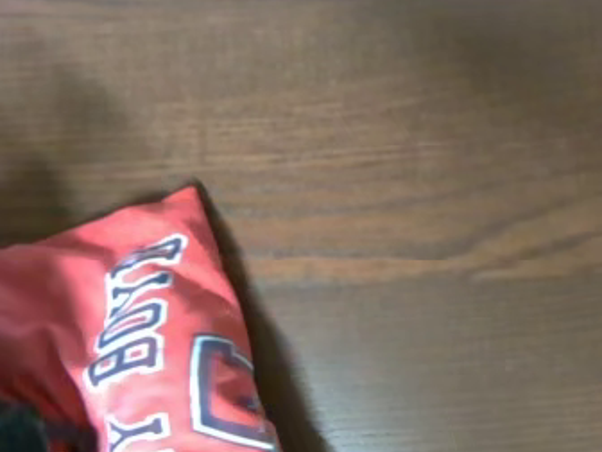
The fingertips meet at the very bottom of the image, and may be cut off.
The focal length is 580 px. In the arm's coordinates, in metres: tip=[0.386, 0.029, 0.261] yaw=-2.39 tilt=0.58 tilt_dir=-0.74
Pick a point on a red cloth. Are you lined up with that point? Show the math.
Red cloth: pixel (108, 343)
Spot straight below the gripper: (354, 359)
Error right in the image ~ -0.143 m
Error up in the image ~ 0.011 m
Image right, in the arm's axes = (cos(yaw), sin(yaw)) = (cos(-2.39), sin(-2.39)) = (-0.731, -0.683)
Image up, in the arm's axes = (-sin(yaw), cos(yaw)) = (0.683, -0.731)
Move = error right * image right + error up * image up = -0.143 * (-0.731, -0.683) + 0.011 * (0.683, -0.731) = (0.112, 0.090) m
Target = tip + move = (0.386, 0.029) + (0.112, 0.090) = (0.498, 0.119) m
Distance to move = sqrt(0.112**2 + 0.090**2) = 0.144 m
Lined up (within 0.02 m)? 0.144 >= 0.02, so no
